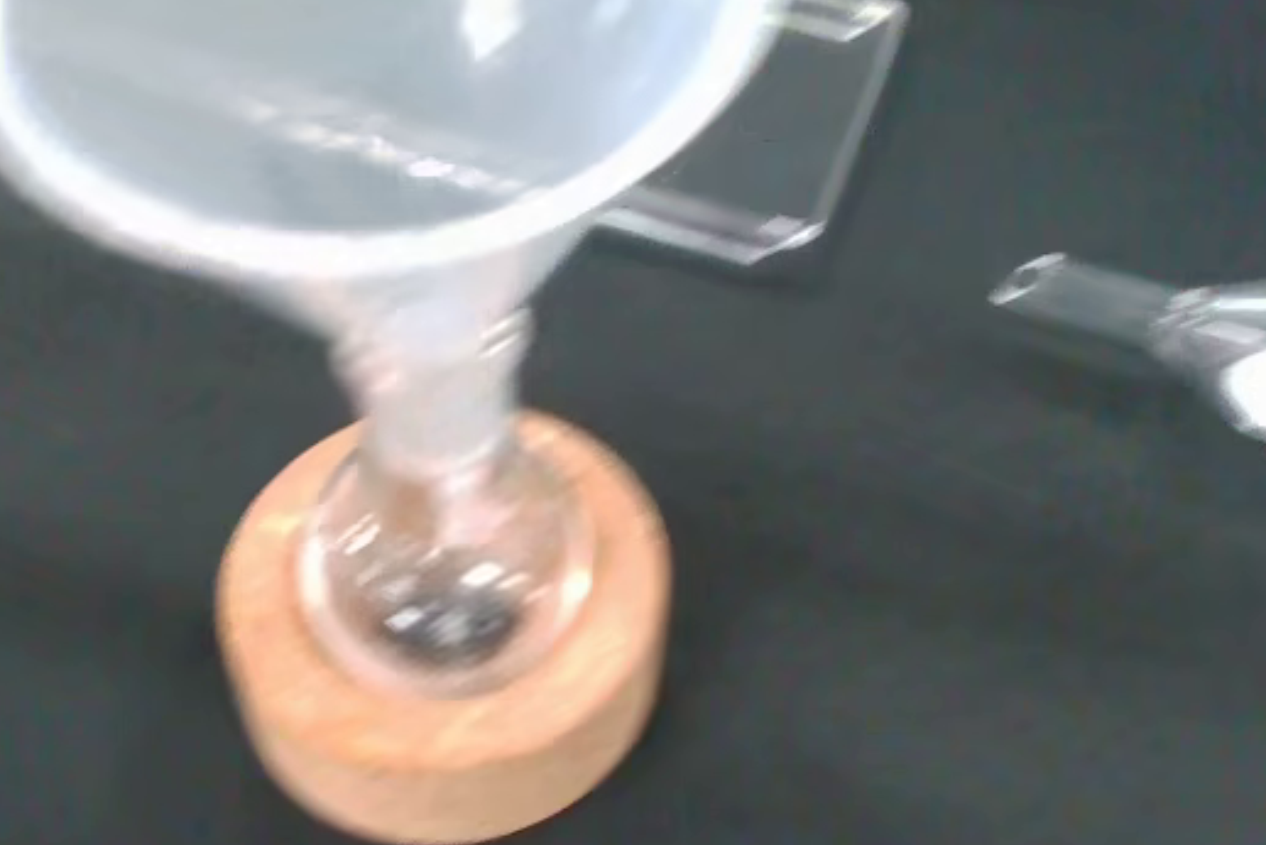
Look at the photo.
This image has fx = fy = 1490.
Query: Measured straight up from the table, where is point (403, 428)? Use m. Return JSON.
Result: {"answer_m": 0.074}
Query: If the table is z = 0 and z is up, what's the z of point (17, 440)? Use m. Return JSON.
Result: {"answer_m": 0.000}
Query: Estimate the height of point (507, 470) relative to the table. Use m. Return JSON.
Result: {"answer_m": 0.061}
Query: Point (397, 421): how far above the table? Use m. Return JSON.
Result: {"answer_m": 0.075}
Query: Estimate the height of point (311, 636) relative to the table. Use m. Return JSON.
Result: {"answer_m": 0.030}
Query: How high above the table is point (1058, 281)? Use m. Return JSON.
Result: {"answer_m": 0.016}
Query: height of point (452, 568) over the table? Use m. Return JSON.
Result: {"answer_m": 0.045}
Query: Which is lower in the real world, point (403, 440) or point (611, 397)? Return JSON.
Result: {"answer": "point (611, 397)"}
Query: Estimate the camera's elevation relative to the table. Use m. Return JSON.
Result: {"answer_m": 0.251}
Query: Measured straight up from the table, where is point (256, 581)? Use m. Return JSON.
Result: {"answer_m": 0.030}
